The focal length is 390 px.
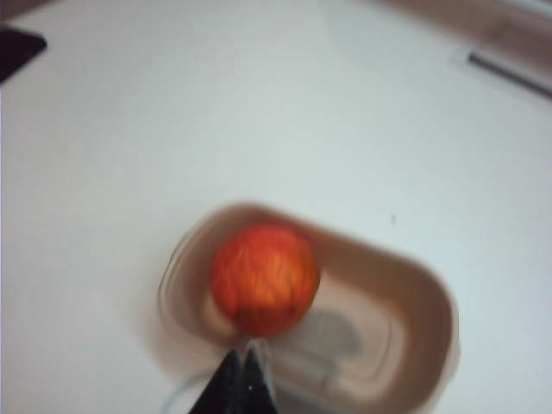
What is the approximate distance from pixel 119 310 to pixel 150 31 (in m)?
0.40

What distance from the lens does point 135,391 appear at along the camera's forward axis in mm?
276

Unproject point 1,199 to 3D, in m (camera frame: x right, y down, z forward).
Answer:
(-0.273, -0.006, 0.384)

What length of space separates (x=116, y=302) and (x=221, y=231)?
103 millimetres

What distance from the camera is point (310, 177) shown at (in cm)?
37.0

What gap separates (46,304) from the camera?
31.8cm

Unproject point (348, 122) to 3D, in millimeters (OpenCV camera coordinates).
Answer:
(71, -86, 408)

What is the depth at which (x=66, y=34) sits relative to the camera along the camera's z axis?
21.66 inches

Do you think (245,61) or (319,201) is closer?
(319,201)

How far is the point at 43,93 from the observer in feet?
1.56

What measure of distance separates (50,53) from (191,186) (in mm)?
327

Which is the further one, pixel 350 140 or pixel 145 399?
pixel 350 140

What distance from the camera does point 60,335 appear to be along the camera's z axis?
0.30 meters

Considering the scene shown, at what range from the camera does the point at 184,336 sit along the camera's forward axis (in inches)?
11.60

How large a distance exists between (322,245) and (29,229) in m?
0.27

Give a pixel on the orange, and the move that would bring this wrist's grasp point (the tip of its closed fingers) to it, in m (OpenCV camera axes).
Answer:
[265,278], offset (-0.001, 0.007, 0.143)

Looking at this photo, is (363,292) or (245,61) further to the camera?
(245,61)

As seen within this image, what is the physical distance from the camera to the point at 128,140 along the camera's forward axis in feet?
1.37
